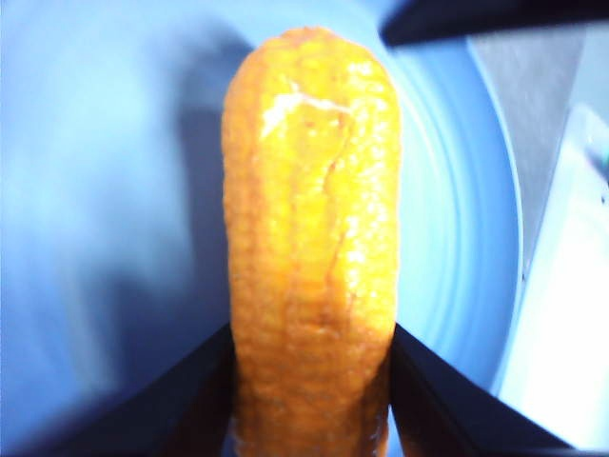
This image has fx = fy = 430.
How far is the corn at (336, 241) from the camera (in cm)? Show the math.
True span ≈ 4.0 cm
Edge pixels: (228, 241), (398, 241)
Apparent span = 398 - 228 = 170 px
Depth = focal length * true span / apparent span = 430 * 4.0 / 170 = 10.1 cm
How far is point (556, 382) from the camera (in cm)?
30.6
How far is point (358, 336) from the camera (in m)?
0.096
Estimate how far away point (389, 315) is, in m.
0.102
